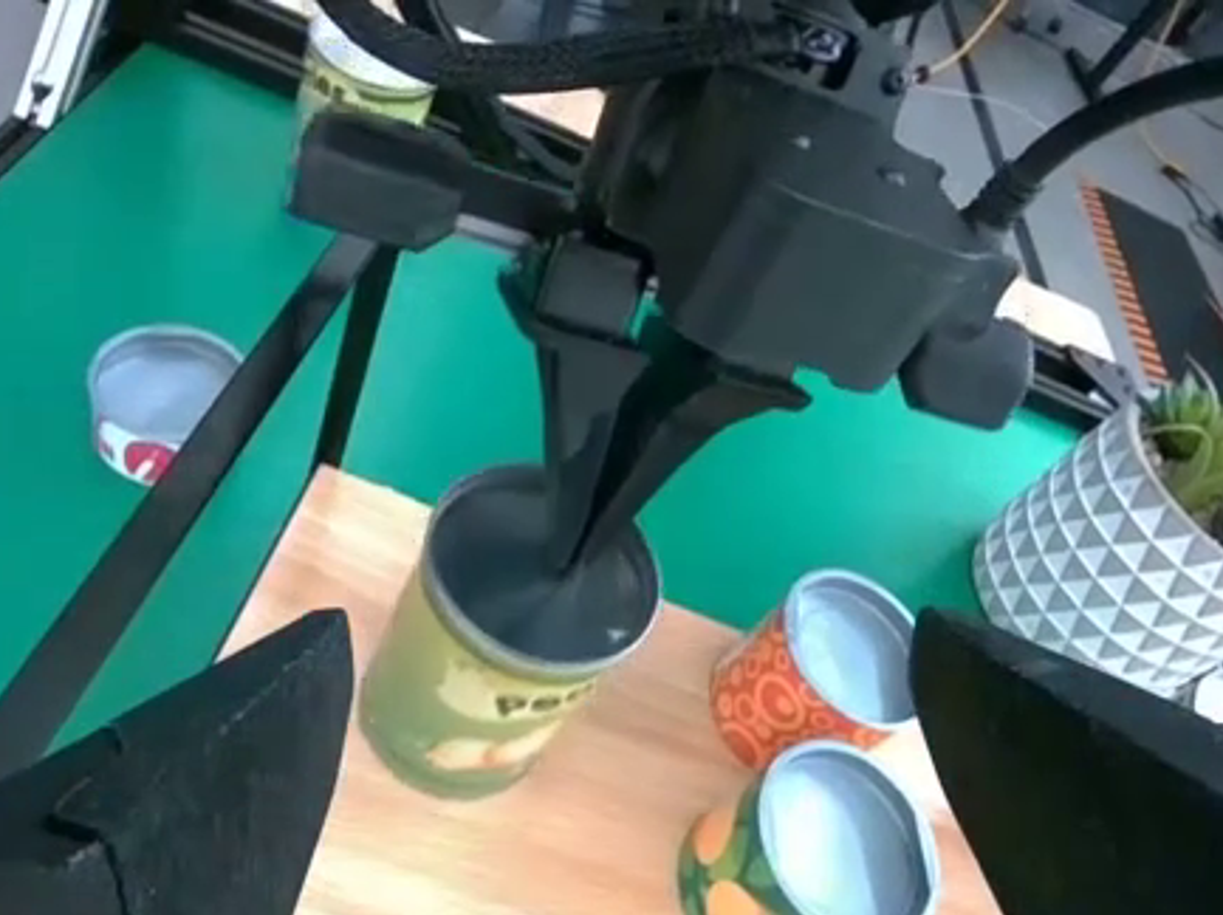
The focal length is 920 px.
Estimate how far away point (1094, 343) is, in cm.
74.5
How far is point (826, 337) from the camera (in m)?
0.162
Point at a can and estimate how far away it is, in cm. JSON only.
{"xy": [506, 634], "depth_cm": 23.7}
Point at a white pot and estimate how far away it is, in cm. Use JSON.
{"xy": [1111, 580], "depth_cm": 45.1}
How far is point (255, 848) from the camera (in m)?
0.080
